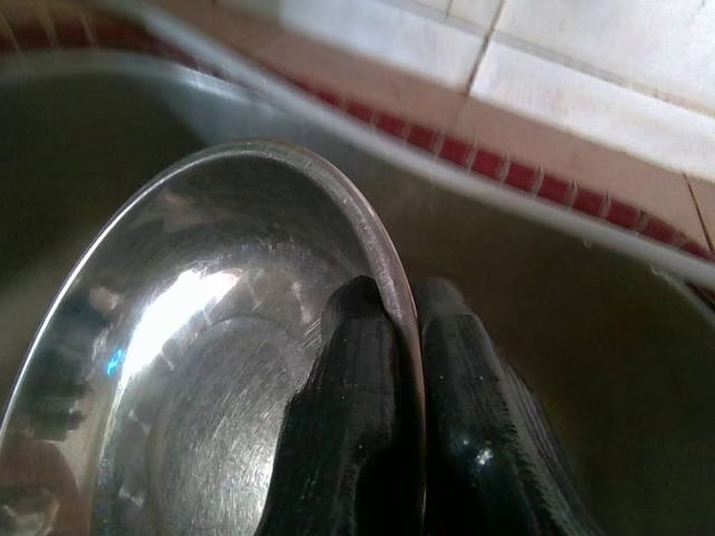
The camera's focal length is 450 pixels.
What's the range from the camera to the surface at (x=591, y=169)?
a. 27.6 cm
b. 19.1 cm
a
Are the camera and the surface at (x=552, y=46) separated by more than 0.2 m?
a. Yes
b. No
a
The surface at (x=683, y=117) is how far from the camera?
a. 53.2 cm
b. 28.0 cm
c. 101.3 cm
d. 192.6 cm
b
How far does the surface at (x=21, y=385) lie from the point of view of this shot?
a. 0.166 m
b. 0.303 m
a
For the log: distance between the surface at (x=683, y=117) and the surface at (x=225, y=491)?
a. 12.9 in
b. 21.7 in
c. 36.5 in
a
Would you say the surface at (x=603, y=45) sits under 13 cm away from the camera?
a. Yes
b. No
b
